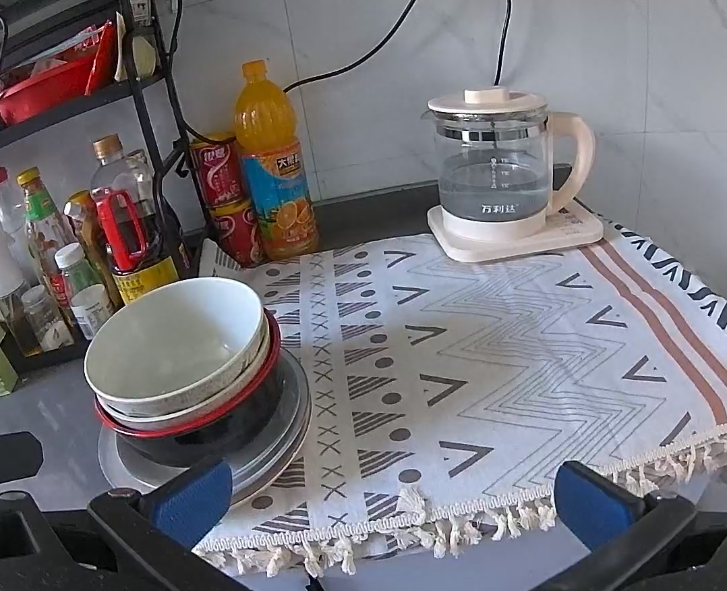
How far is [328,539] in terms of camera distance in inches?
13.86

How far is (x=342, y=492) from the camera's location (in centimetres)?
37.4

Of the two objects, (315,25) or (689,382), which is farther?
(315,25)

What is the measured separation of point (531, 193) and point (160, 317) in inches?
17.63

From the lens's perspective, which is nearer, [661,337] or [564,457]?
[564,457]

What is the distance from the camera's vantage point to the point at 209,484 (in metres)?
0.113

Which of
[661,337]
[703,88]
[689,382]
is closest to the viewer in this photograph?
[689,382]

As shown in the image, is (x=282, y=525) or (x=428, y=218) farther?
(x=428, y=218)

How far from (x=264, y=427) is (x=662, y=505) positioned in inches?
13.35

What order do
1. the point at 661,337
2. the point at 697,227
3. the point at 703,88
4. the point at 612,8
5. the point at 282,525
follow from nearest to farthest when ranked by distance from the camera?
the point at 282,525
the point at 661,337
the point at 612,8
the point at 703,88
the point at 697,227

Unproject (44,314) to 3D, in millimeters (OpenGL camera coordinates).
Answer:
(-432, -16, -581)

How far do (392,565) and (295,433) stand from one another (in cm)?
13.3

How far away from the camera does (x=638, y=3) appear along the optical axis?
0.642m

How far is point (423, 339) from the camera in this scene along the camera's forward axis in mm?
519

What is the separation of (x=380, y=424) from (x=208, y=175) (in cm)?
42.9

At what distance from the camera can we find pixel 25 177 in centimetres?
53.2

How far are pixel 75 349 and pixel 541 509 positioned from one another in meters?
0.595

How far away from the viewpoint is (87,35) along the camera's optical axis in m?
0.488

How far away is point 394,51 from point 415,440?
0.540 m

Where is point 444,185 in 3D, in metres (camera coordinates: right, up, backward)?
(0.104, 0.144, -0.634)

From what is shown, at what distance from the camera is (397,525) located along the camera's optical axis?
353 mm

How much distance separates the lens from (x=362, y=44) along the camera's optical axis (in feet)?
2.146

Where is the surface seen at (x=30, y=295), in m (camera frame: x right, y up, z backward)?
(-0.451, 0.010, -0.570)
